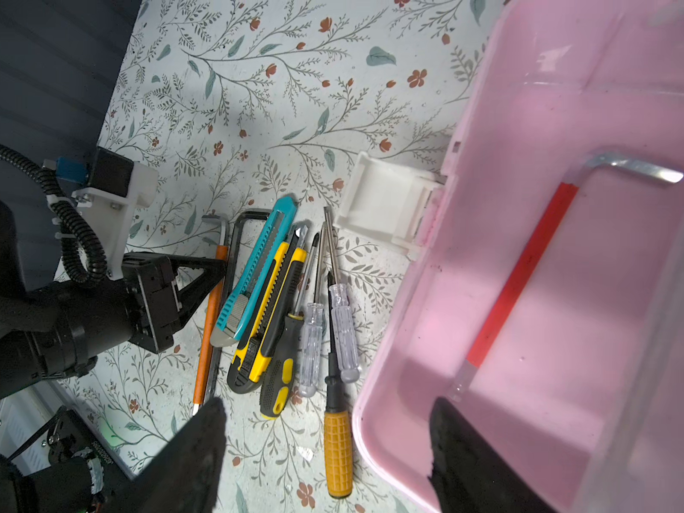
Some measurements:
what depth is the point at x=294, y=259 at 26.6 centimeters
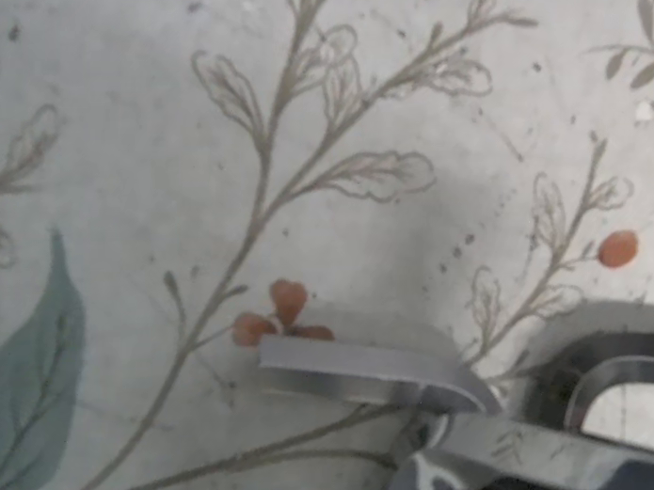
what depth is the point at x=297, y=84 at 10.1 centimeters
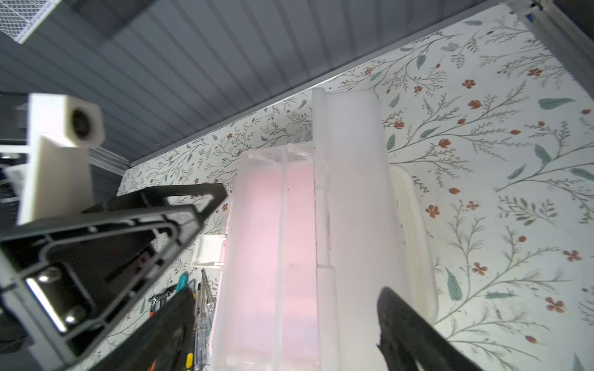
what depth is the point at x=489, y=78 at 33.0 centimeters
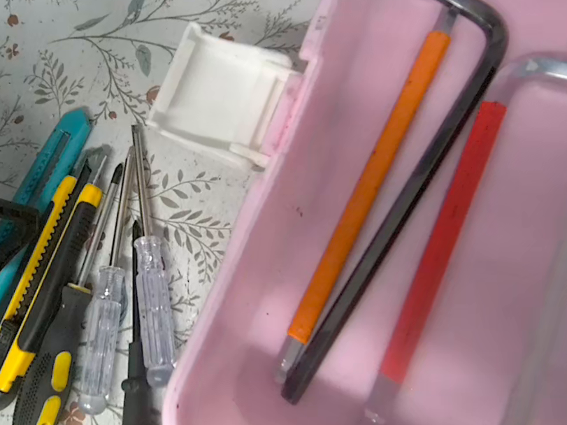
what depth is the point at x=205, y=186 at 27.0 centimeters
